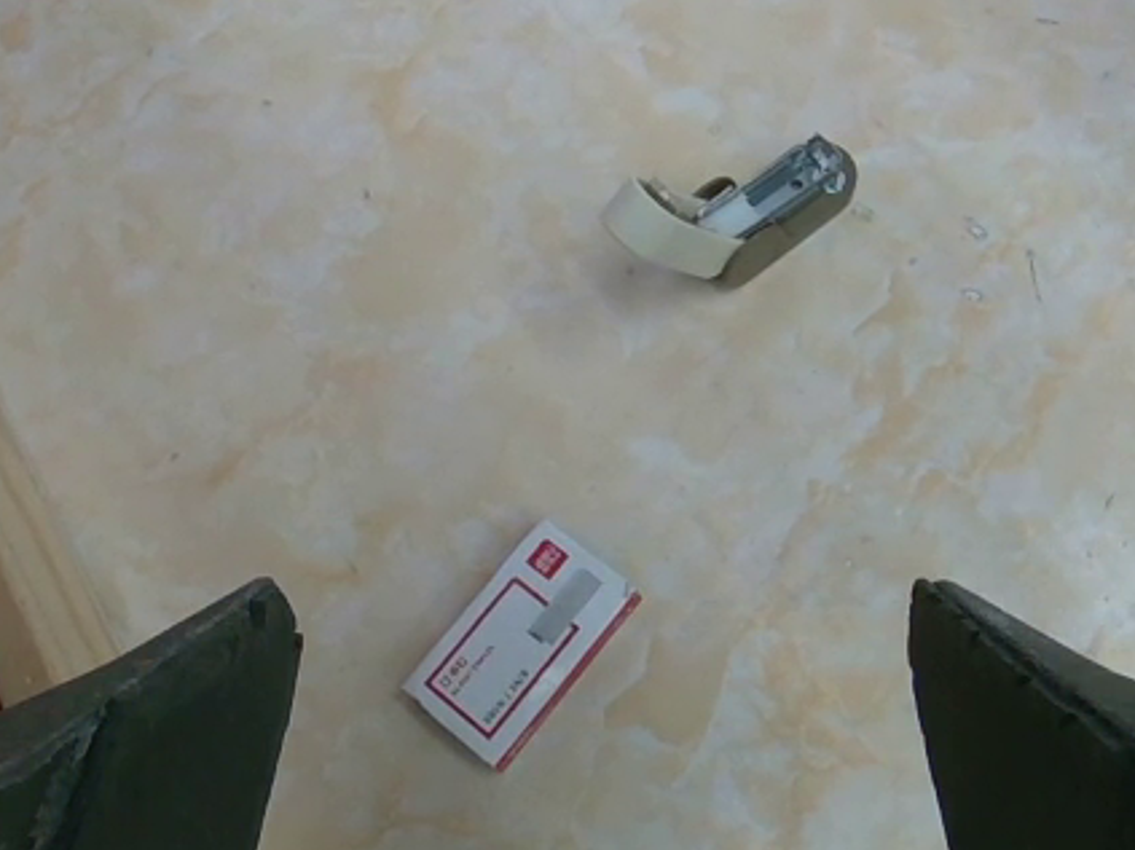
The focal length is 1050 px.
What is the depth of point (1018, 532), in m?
0.324
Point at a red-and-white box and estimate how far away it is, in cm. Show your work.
Position in the image: (548, 610)
Edge pixels: (451, 731), (592, 555)
Size in the image = √((592 − 451)² + (731 − 555)²) = 226 px
Real size ≈ 6.7 cm
Distance = focal length × real size ÷ size in the image = 1050 × 6.7 ÷ 226 = 31.1 cm
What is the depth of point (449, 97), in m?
0.393
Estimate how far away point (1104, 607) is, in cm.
31.5
